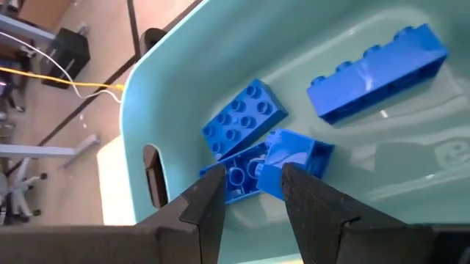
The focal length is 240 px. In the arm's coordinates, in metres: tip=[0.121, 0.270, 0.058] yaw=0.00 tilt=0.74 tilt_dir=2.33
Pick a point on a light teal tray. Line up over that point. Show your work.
Light teal tray: at (281, 41)
Spot straight below the gripper: (303, 174)
Error right in the picture ≈ -0.004 m
Error up in the picture ≈ 0.089 m
Picture right, in the arm's axes = (cos(yaw), sin(yaw)) = (cos(0.00), sin(0.00)) = (1.000, 0.000)
Picture up, in the arm's axes = (-sin(yaw), cos(yaw)) = (0.000, 1.000)
Move = error right * picture right + error up * picture up = -0.004 * (1.000, 0.000) + 0.089 * (0.000, 1.000) = (-0.004, 0.089) m
Target = tip + move = (0.121, 0.270) + (-0.004, 0.089) = (0.117, 0.359) m
Distance to move = sqrt((-0.004)^2 + 0.089^2) = 0.089 m
Already lined up (within 0.02 m)? 0.089 >= 0.02, so no
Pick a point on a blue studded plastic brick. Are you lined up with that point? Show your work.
Blue studded plastic brick: at (395, 65)
Spot straight below the gripper: (303, 174)
Error right in the picture ≈ 0.058 m
Error up in the picture ≈ 0.054 m
Picture right, in the arm's axes = (cos(yaw), sin(yaw)) = (cos(0.00), sin(0.00)) = (1.000, 0.000)
Picture up, in the arm's axes = (-sin(yaw), cos(yaw)) = (0.000, 1.000)
Move = error right * picture right + error up * picture up = 0.058 * (1.000, 0.000) + 0.054 * (0.000, 1.000) = (0.058, 0.054) m
Target = tip + move = (0.121, 0.270) + (0.058, 0.054) = (0.179, 0.324) m
Distance to move = sqrt(0.058^2 + 0.054^2) = 0.079 m
Lined up (within 0.02 m)? 0.079 >= 0.02, so no
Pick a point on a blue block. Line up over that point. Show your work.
Blue block: at (253, 112)
Spot straight below the gripper: (303, 174)
Error right in the picture ≈ -0.029 m
Error up in the picture ≈ 0.044 m
Picture right, in the arm's axes = (cos(yaw), sin(yaw)) = (cos(0.00), sin(0.00)) = (1.000, 0.000)
Picture up, in the arm's axes = (-sin(yaw), cos(yaw)) = (0.000, 1.000)
Move = error right * picture right + error up * picture up = -0.029 * (1.000, 0.000) + 0.044 * (0.000, 1.000) = (-0.029, 0.044) m
Target = tip + move = (0.121, 0.270) + (-0.029, 0.044) = (0.092, 0.314) m
Distance to move = sqrt((-0.029)^2 + 0.044^2) = 0.053 m
Already lined up (within 0.02 m)? 0.053 >= 0.02, so no
